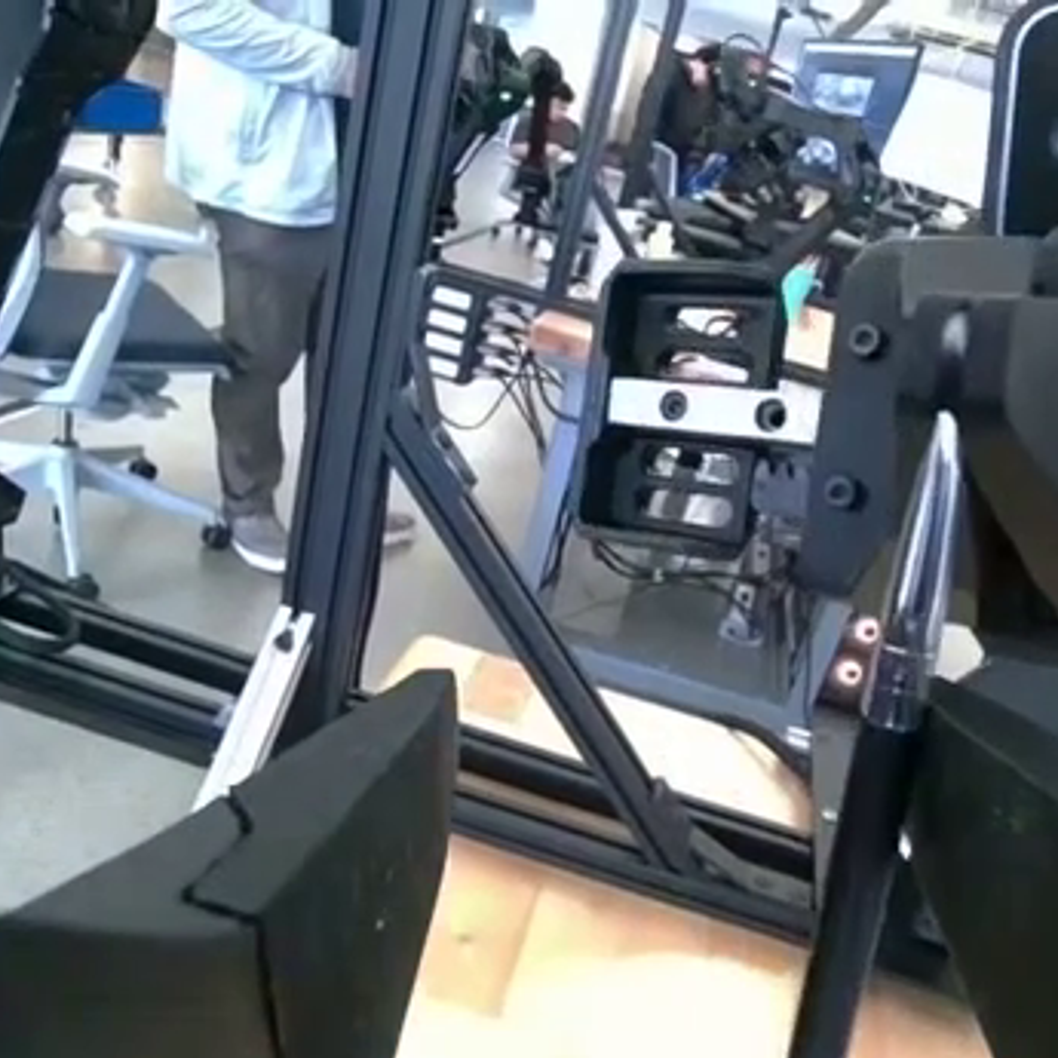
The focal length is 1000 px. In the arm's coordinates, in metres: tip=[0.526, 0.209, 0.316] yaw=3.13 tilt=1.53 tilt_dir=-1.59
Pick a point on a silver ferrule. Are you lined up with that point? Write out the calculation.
Silver ferrule: pixel (927, 538)
Where the gripper would land if lowered straight down: below the image
Gap right in the image ≈ 0.015 m
Gap up in the image ≈ -0.007 m, after correcting for the viewing angle (in raw pixels, the point is above the landing spot)
Image right, in the arm's axes = (cos(yaw), sin(yaw)) = (cos(3.13), sin(3.13)) = (-1.000, 0.012)
Image up, in the arm's axes = (-sin(yaw), cos(yaw)) = (-0.012, -1.000)
Move = gap right × image right + gap up × image up = 0.015 × (-1.000, 0.012) + (-0.007) × (-0.012, -1.000) = (-0.015, 0.007) m
New position = tip + move = (0.526, 0.209) + (-0.015, 0.007) = (0.511, 0.216) m
Distance to move = √((-0.015)² + 0.007²) = 0.017 m
Lined up (within 0.02 m)? 0.017 < 0.02, so yes
